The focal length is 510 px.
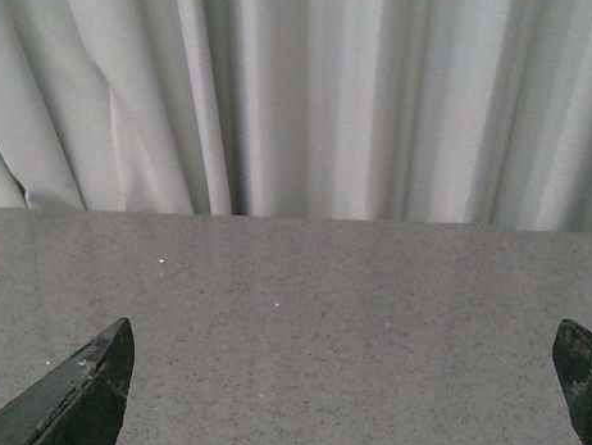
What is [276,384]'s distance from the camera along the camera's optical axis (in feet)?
1.469

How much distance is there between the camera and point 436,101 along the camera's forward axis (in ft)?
2.104

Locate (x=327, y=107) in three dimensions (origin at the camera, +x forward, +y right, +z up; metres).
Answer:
(0.657, 0.040, 0.149)

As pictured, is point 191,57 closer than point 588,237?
Yes

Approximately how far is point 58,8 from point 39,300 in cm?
33.0

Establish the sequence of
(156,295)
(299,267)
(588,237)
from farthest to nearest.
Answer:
(588,237) > (299,267) > (156,295)

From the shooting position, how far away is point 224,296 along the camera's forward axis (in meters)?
0.549

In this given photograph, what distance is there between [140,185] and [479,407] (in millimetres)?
495

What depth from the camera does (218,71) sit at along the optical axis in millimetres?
623

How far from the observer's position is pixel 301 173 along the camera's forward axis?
0.721m

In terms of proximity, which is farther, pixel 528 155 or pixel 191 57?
pixel 528 155

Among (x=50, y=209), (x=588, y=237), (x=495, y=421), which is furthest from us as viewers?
(x=50, y=209)

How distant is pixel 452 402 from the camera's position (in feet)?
1.412

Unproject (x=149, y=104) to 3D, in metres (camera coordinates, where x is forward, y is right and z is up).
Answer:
(0.613, -0.177, 0.143)

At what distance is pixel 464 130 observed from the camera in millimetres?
629

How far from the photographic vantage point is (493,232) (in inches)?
25.95

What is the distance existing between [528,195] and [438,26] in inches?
10.03

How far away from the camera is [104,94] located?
0.632 meters

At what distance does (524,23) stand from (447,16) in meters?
0.087

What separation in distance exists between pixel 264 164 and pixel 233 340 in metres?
0.258

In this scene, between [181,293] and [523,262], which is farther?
[523,262]

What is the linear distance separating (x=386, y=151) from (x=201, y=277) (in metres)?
0.284

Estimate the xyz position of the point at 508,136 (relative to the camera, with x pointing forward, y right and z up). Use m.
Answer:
(0.664, 0.276, 0.112)
